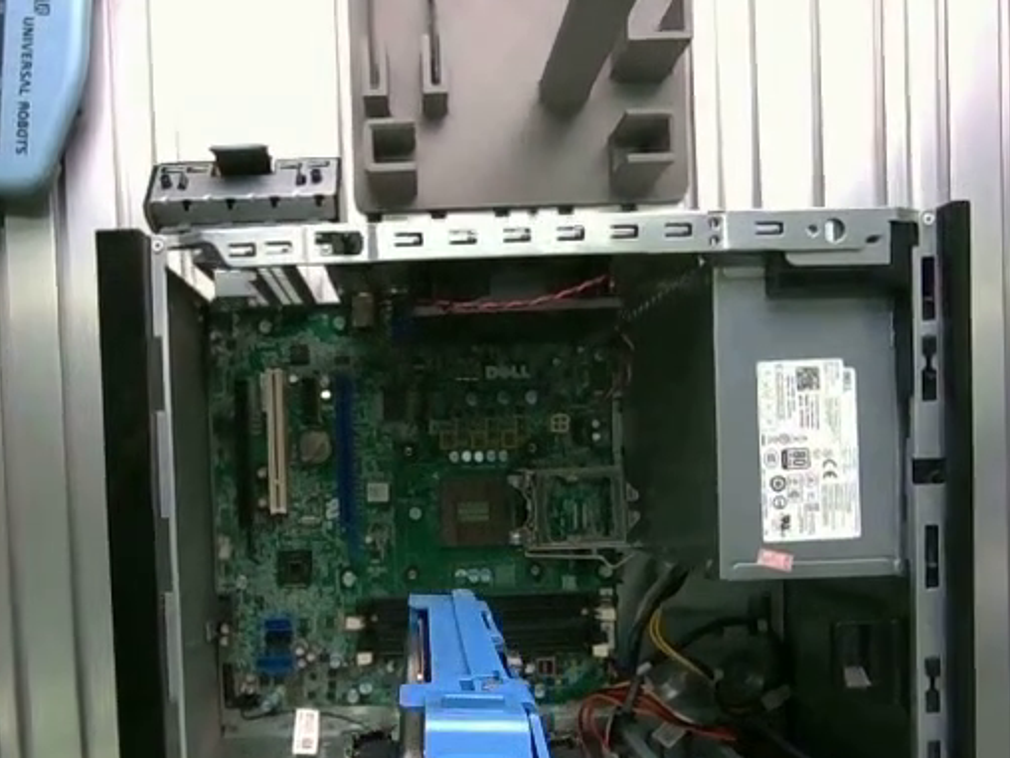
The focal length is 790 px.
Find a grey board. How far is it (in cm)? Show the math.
Position in the image: (498, 150)
Edge pixels: (352, 106), (686, 106)
Size in pixels = 686 - 352 = 334 px
True size ≈ 20.6 cm
Distance = focal length × true size / size in pixels = 790 × 20.6 / 334 = 48.7 cm
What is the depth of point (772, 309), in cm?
33.3
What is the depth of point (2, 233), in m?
0.494
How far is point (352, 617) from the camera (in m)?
0.466
